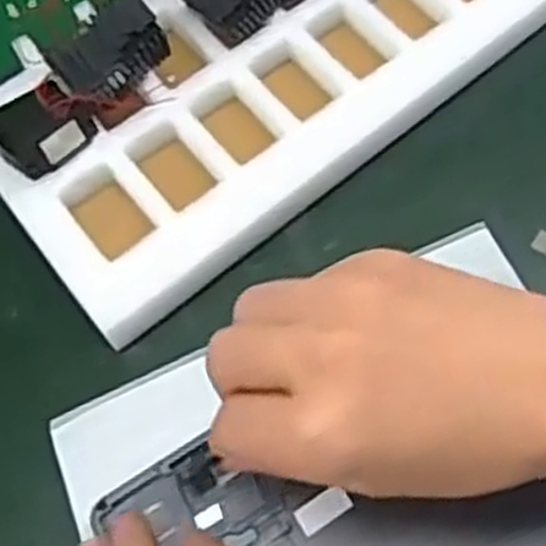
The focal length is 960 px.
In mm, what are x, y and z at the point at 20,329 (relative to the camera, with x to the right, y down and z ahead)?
(-108, 23, 432)

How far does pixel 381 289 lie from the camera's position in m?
0.317

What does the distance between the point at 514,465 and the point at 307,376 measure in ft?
0.236

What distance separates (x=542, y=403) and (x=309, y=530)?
0.116 metres

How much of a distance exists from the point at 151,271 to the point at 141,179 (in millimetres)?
44

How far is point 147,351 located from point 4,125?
0.118m

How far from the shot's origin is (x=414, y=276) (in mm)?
325

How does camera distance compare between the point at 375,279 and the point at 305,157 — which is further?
the point at 305,157

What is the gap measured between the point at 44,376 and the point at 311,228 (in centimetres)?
12.9

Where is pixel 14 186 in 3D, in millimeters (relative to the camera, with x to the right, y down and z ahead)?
(-113, -39, 431)

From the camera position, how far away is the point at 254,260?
1.424 feet

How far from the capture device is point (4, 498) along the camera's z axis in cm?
39.5

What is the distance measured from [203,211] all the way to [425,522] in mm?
155

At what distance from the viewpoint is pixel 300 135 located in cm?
43.0

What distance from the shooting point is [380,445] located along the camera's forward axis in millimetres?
302

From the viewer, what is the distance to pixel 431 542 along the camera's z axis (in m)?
0.374

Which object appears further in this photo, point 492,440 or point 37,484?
point 37,484

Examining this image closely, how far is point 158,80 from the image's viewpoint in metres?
0.451

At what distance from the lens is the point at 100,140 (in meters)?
0.436

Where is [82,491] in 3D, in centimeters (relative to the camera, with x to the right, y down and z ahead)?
(-7.3, 8.2, 39.8)
